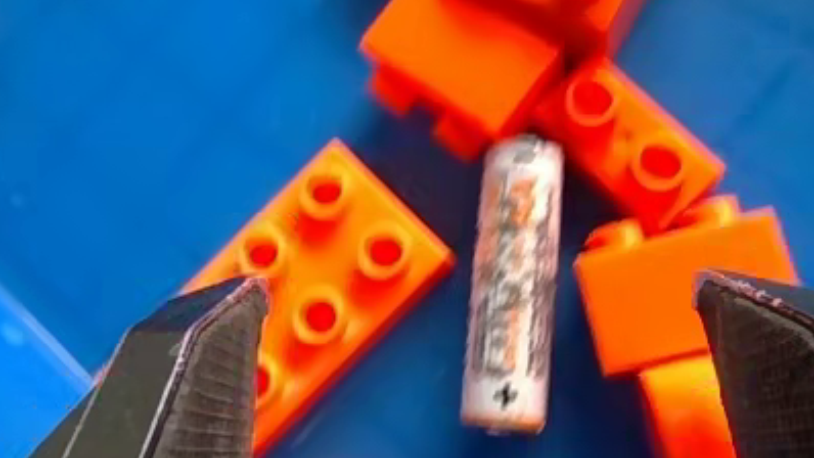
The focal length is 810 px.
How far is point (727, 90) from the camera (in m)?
0.14
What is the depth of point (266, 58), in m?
0.16
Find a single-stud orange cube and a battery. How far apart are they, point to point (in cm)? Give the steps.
Single-stud orange cube: pixel (344, 256), depth ≈ 13.5 cm
Battery: pixel (514, 275), depth ≈ 12.2 cm
Difference across the image ≈ 2.7 cm
Depth difference = 13.5 - 12.2 = 1.3 cm
Total distance = √(difference across the image² + depth difference²) = √(2.7² + 1.3²) = 3.0 cm
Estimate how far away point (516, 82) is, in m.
0.13
